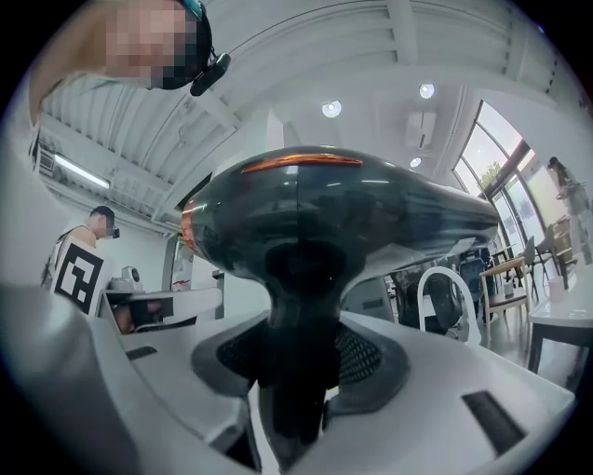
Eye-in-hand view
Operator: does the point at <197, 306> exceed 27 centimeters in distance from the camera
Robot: No.
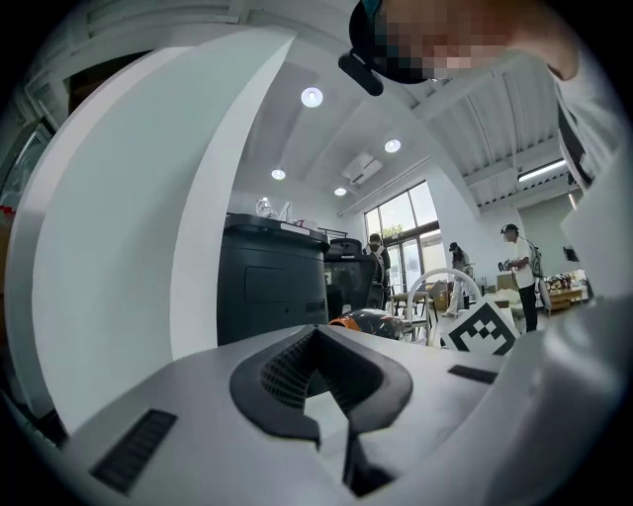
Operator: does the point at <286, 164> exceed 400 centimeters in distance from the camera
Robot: Yes.
